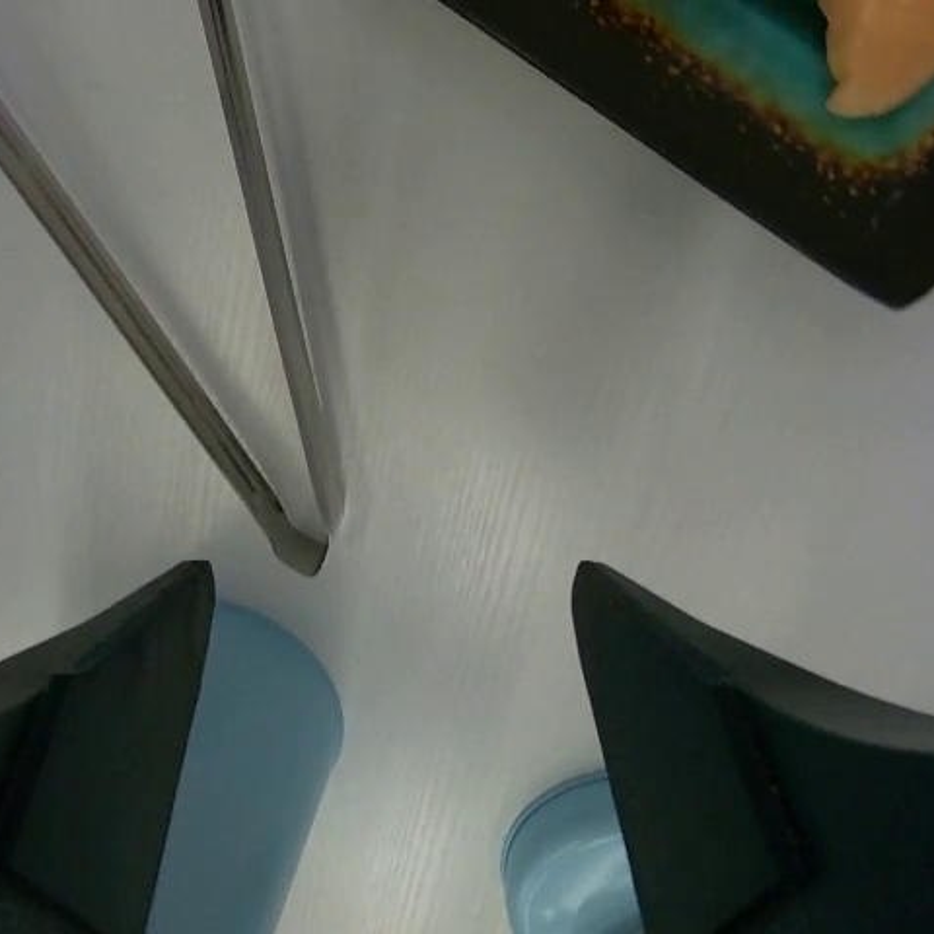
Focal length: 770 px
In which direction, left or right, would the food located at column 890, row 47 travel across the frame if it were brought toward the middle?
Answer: left
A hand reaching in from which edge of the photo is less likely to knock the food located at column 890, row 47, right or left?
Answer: left
